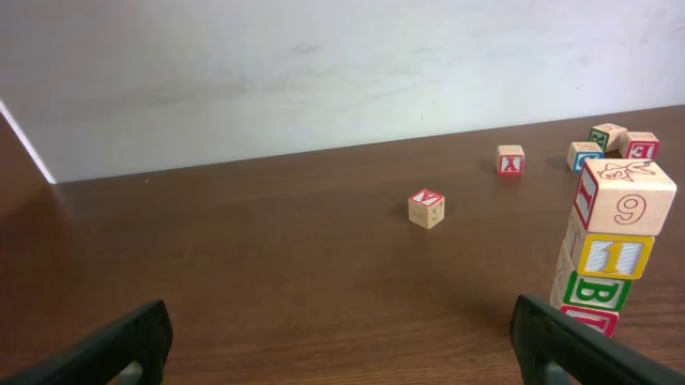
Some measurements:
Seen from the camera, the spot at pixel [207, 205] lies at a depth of 510 millimetres.
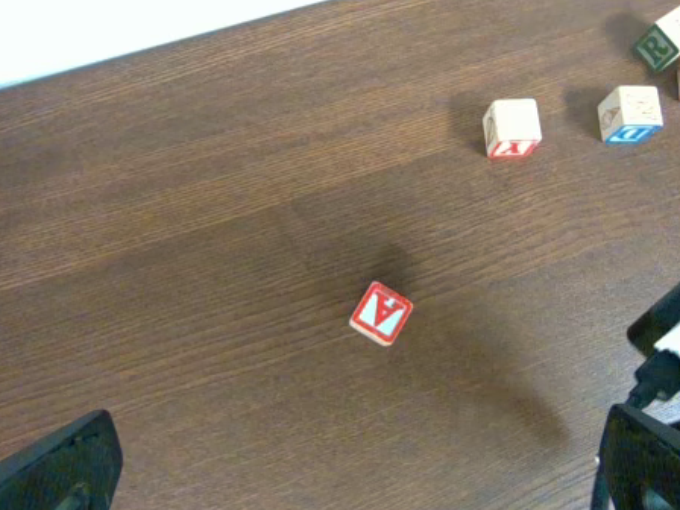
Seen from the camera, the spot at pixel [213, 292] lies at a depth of 340 millimetres.
